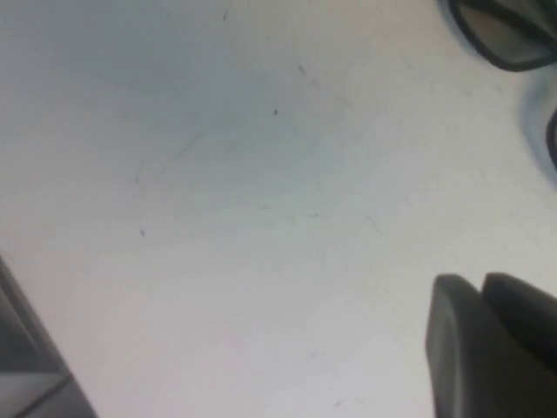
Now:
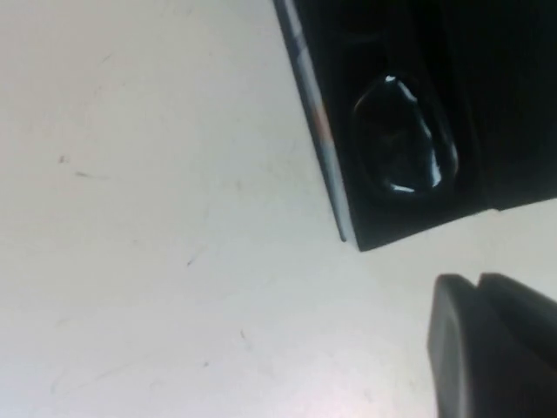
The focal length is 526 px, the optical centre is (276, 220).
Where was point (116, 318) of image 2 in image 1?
[171, 121]
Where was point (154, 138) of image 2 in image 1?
out of view
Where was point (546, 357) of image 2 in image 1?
on the gripper
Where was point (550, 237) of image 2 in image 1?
out of view
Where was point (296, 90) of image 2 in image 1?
out of view
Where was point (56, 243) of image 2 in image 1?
[98, 70]
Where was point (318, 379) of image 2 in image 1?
[389, 114]
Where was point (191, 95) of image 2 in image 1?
out of view
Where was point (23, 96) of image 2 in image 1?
out of view
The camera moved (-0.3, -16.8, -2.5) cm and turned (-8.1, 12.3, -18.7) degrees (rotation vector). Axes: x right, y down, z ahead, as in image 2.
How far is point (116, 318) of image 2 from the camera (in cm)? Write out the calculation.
Same point in image 1: (171, 121)
Lens distortion: small
With the camera's turn undone = (171, 121) rotated by (8.1, -12.3, 18.7) degrees = (96, -18)
Disparity in y = -18 − 318 = -336 px
Pixels from centre = -18 − 220 = -238 px
Depth = (focal length × move down − pixels from centre × move ahead) ÷ disparity = (526 × (-16.8) − (-238) × (-2.5)) ÷ (-336) = (-8836.8 − 595) ÷ (-336) = -9431.8 ÷ (-336) = 28.1 cm
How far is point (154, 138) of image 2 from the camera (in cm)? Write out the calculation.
Same point in image 1: out of view, so can't triangulate
Estimated depth ≈ 27.0 cm
